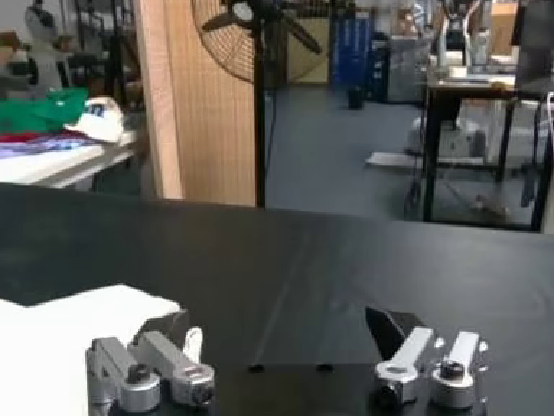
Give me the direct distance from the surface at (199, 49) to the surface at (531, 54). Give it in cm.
120.8 centimeters
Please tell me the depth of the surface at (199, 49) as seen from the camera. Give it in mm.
1924 millimeters
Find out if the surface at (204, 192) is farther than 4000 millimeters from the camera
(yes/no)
no
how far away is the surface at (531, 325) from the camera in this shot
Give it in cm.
41.0 centimeters
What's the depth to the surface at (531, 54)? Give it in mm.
1586 millimeters
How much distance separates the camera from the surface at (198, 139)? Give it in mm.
2037 millimeters
